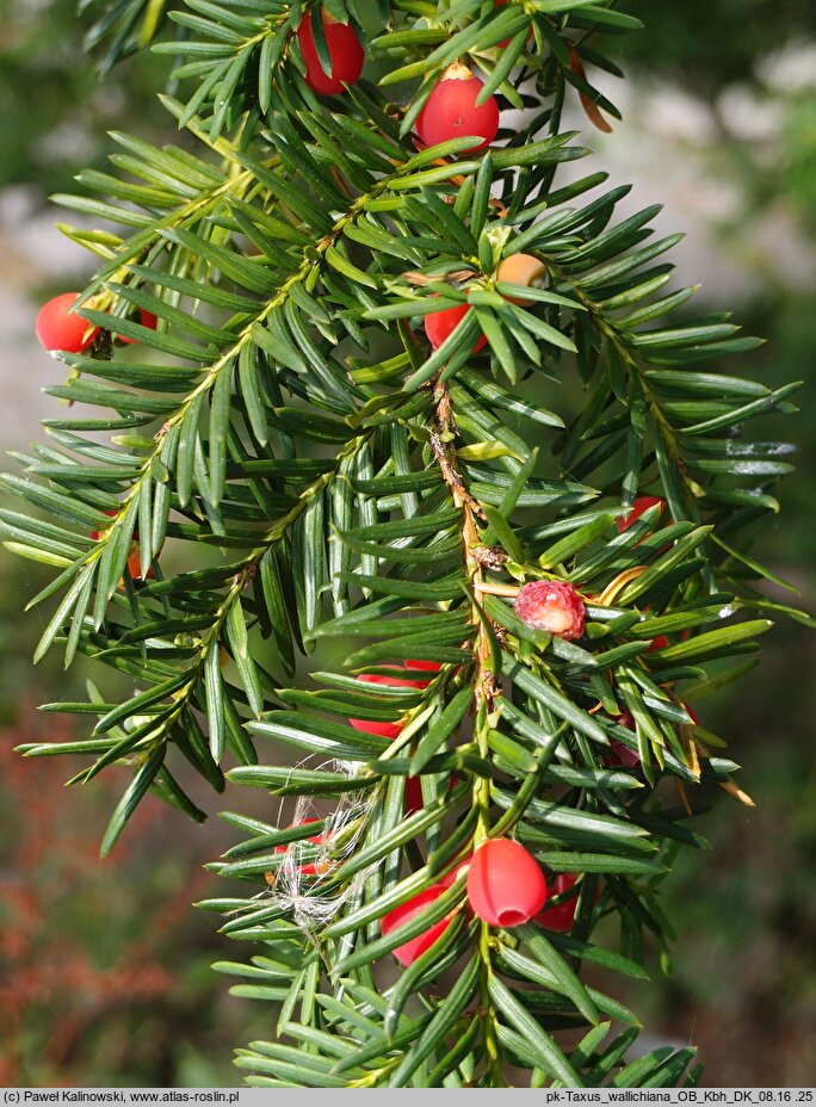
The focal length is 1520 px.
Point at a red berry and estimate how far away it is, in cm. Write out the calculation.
Location: (458, 111)
Edges: (424, 143), (483, 86)
Size in the image = sqrt((483 - 424)**2 + (143 - 86)**2) = 82 px
Physical size ~ 1.1 cm
Depth = focal length * physical size / size in the image = 1520 * 1.1 / 82 = 20.4 cm
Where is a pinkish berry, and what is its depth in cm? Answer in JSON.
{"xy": [551, 608], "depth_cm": 18.3}
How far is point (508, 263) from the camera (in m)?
0.189
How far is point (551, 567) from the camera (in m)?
0.194
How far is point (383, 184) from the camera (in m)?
0.205
